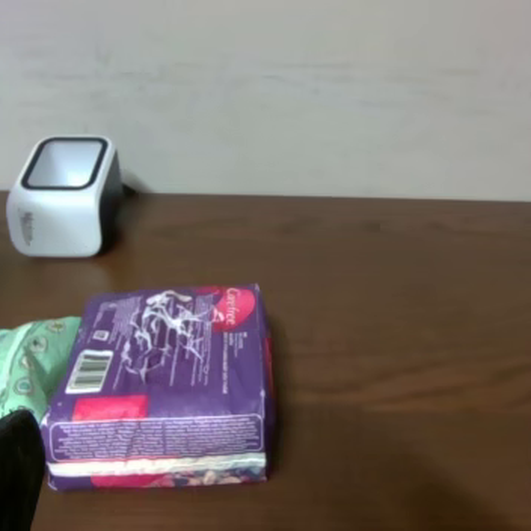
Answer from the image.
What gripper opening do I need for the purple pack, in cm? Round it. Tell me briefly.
Something like 11 centimetres.
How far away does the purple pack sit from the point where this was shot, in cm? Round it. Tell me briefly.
Depth: 26 centimetres.
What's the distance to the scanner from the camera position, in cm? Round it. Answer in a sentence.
It's roughly 47 centimetres from the lens.
